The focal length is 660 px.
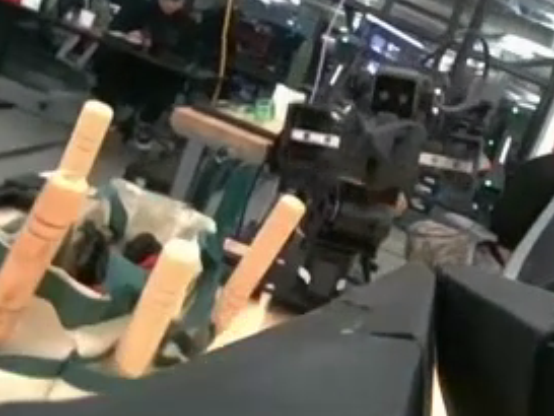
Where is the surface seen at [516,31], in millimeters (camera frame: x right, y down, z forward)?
(1746, -1291, 4567)

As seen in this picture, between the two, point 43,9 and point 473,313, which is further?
point 43,9

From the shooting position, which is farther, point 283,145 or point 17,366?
point 283,145

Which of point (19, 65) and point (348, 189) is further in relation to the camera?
point (19, 65)

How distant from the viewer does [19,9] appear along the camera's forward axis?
4.317 metres

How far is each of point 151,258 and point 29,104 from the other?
4.618 m

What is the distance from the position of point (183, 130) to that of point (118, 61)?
2797mm

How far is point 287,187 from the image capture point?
0.661 m

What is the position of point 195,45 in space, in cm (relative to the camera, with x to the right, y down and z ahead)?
(-54.6, -112.6, 463.6)

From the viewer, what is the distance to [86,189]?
0.313 m

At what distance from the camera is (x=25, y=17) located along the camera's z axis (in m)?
4.362

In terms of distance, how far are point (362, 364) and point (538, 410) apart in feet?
0.066

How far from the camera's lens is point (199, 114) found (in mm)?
2127

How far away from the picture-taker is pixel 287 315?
76.5cm

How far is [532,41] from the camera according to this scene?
179.33 inches

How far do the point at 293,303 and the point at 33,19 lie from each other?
13.599 feet

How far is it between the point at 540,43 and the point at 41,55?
11.508 feet

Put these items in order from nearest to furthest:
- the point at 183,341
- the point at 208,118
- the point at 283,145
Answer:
the point at 183,341 → the point at 283,145 → the point at 208,118

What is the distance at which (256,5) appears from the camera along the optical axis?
463.6 cm

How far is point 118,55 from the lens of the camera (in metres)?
4.616

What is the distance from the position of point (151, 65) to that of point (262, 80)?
29.74 inches

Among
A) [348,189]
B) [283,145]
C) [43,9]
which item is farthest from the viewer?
[43,9]

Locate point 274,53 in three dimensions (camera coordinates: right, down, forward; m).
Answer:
(-0.004, -1.091, 4.661)
